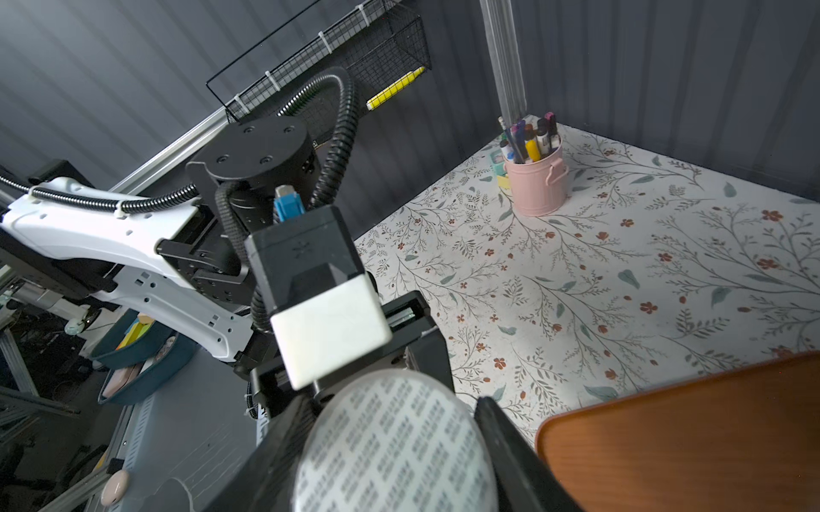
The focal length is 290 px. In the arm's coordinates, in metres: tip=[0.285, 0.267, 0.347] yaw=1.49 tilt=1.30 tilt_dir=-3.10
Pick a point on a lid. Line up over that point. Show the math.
Lid: pixel (395, 443)
Going straight down, the gripper lands at: (399, 415)
Error right in the image ≈ 0.007 m
Error up in the image ≈ -0.012 m
Image right, in the arm's axes = (cos(yaw), sin(yaw)) = (cos(1.49), sin(1.49)) = (0.081, 0.997)
Image up, in the arm's axes = (-sin(yaw), cos(yaw)) = (-0.997, 0.081)
Move = error right × image right + error up × image up = 0.007 × (0.081, 0.997) + (-0.012) × (-0.997, 0.081) = (0.013, 0.006) m
Goal = tip + move = (0.285, 0.267) + (0.013, 0.006) = (0.298, 0.273) m
Distance to move = √(0.013² + 0.006²) = 0.014 m
Lined up before moving (within 0.02 m)? 0.014 < 0.02, so yes
